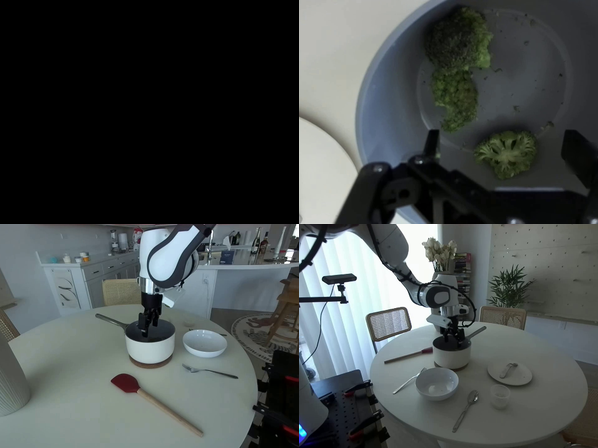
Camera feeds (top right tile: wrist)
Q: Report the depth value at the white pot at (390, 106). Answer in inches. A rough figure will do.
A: 8 inches
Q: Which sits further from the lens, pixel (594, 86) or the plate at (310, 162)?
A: the plate at (310, 162)
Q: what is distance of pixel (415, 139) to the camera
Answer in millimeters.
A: 238 millimeters
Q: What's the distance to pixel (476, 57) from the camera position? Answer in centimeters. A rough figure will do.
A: 17 centimeters
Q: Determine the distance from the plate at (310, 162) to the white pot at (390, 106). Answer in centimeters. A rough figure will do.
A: 17 centimeters
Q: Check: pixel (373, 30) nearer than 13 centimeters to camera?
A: no
